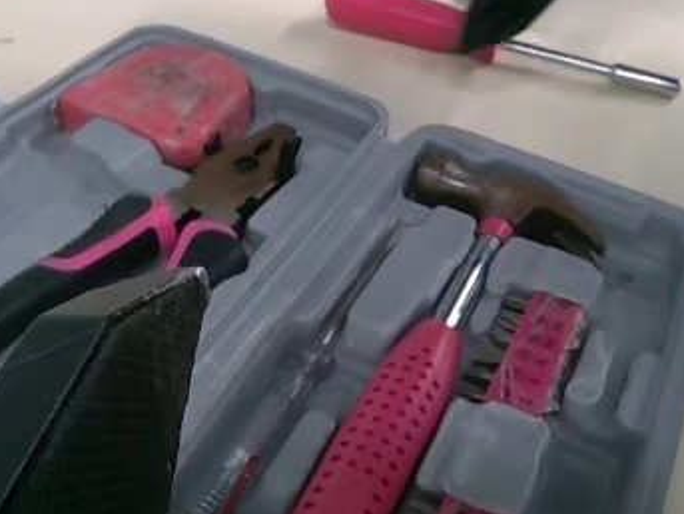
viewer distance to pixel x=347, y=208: 0.266 metres.
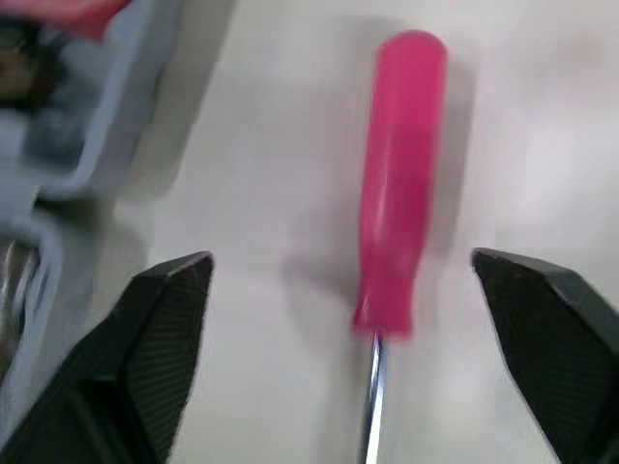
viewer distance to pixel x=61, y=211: 0.136 metres.
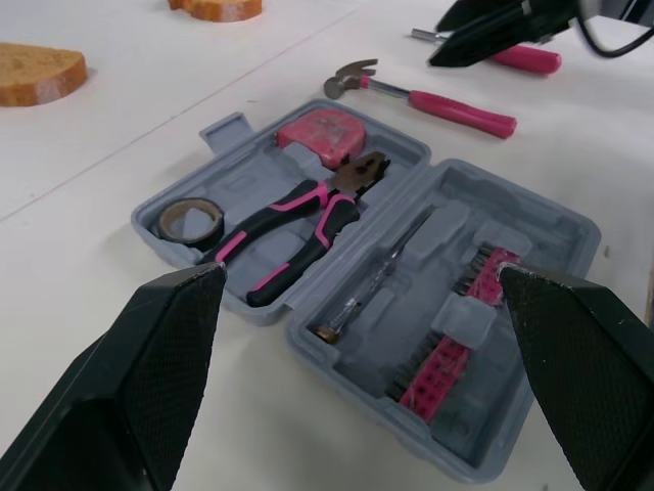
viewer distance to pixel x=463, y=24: 0.320 metres.
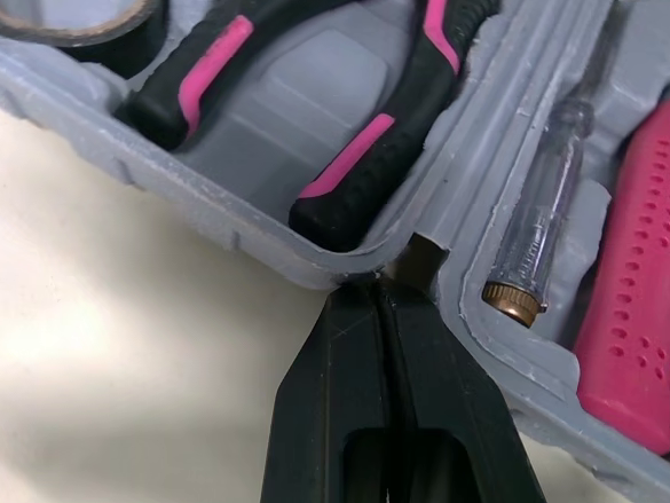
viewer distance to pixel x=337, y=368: 0.064 metres.
